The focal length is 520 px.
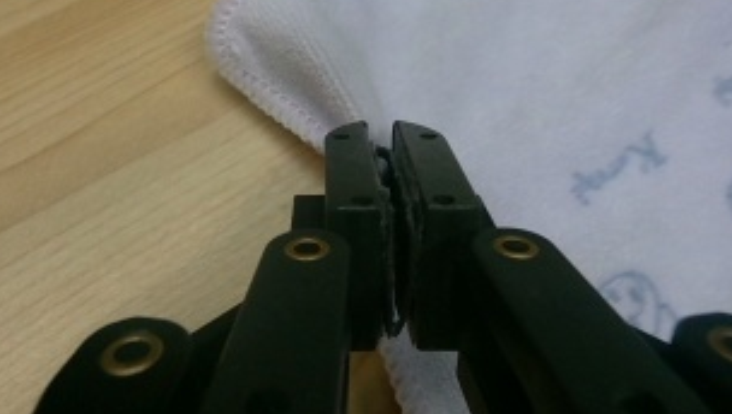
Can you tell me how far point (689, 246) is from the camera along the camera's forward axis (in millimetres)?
108

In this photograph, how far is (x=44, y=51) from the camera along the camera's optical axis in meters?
0.119

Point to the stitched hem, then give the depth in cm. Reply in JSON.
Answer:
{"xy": [309, 109], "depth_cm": 10.6}

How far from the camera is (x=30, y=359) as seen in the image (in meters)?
0.096

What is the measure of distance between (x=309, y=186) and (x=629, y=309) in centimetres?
6.8

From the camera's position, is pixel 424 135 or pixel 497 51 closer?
pixel 424 135

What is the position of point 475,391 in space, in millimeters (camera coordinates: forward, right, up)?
(77, 16, -26)

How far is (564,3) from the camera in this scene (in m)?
0.138

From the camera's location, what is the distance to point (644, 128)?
12.1cm

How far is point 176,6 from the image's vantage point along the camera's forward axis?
0.129 meters

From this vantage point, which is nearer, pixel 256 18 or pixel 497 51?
pixel 256 18

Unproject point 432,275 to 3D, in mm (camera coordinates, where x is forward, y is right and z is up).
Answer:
(81, 10, -10)

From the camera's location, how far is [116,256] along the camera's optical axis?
0.105 m

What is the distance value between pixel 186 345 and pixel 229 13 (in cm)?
7.2

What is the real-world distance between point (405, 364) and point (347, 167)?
1.39 inches

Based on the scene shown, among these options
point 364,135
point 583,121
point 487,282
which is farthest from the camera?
point 583,121

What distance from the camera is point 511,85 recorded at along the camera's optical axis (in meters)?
0.122
